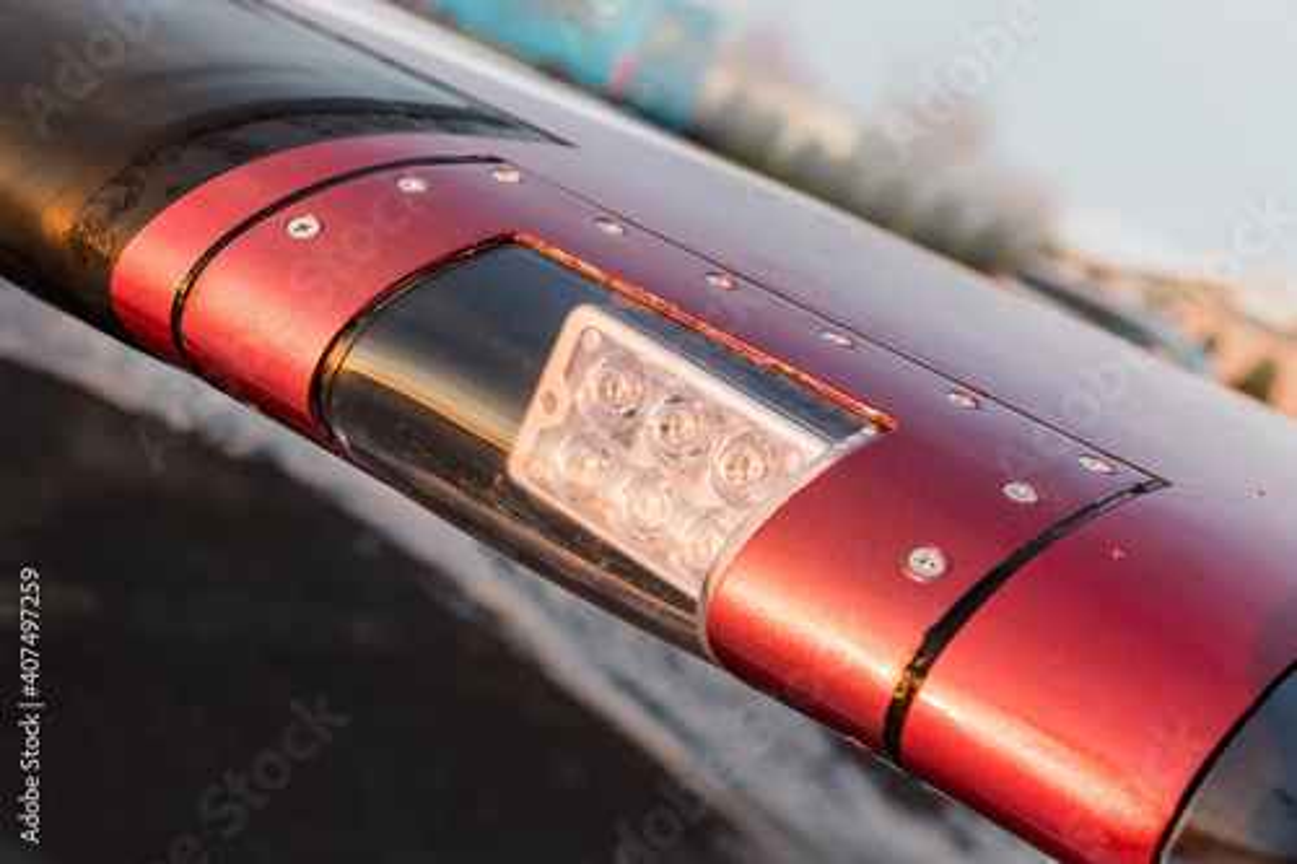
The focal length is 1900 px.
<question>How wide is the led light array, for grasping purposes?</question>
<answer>6.4 centimetres</answer>
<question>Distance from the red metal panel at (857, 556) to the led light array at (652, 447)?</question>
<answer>6.2 centimetres</answer>
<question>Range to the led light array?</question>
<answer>47.9 centimetres</answer>
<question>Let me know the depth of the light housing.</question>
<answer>49.1 centimetres</answer>
